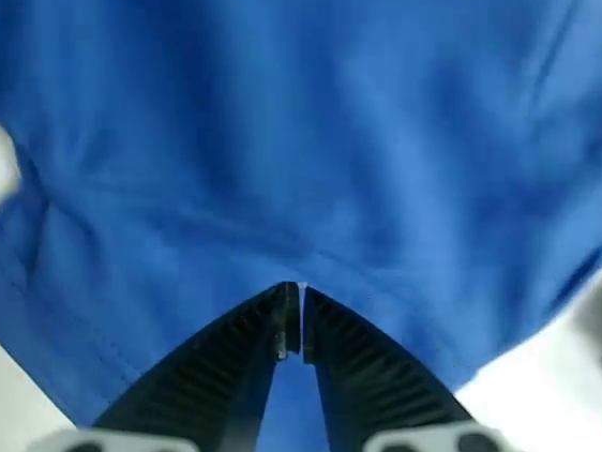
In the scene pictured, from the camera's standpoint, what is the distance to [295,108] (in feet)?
0.464

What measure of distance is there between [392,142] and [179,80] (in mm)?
64

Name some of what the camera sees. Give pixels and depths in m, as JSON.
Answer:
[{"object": "blue fabric", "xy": [296, 114], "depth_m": 0.142}]

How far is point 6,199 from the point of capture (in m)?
0.142

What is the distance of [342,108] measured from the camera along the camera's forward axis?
0.142 meters

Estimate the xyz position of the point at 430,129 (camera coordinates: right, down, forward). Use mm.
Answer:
(39, -29, 145)

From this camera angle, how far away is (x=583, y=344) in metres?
0.165

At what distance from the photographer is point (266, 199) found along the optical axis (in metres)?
0.147

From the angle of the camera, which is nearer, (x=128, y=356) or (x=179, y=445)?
(x=179, y=445)

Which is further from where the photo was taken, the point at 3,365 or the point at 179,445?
the point at 3,365

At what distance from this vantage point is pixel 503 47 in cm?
14.1

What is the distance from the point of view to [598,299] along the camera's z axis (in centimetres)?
16.1

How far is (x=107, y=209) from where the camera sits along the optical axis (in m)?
0.145

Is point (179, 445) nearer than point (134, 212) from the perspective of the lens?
Yes

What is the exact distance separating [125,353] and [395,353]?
3.67 inches

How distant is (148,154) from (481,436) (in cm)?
11.2

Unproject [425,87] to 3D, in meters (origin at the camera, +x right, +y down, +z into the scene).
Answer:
(0.037, -0.041, 0.142)

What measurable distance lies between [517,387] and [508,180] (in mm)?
72
